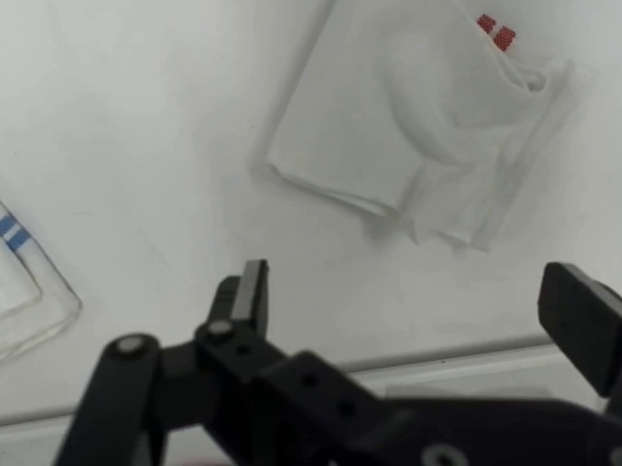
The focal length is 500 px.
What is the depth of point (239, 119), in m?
0.35
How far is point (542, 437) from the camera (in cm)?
8.7
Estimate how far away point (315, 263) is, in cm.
39.6
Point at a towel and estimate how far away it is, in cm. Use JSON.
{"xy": [420, 110], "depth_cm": 34.3}
